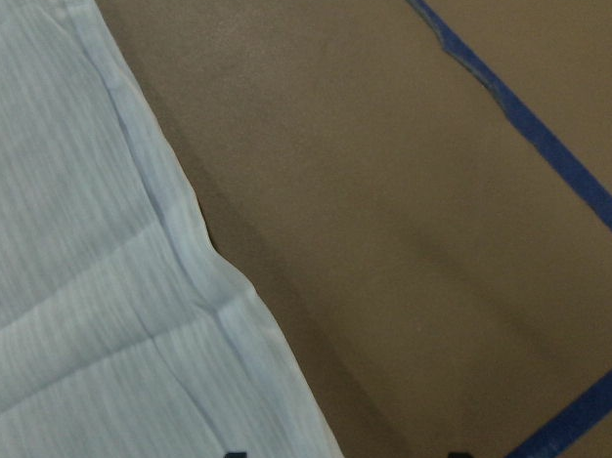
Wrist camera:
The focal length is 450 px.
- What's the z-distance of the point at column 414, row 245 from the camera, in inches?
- 6.9in or so.
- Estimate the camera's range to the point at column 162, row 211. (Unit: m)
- The point at column 162, row 211 sits about 0.185m away.
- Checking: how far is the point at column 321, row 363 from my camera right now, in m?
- It's 0.169m away.
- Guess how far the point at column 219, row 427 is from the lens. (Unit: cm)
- Somewhere near 16.4cm.
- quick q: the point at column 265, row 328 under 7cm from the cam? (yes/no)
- No.
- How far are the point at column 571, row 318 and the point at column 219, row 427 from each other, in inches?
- It's about 5.3in.
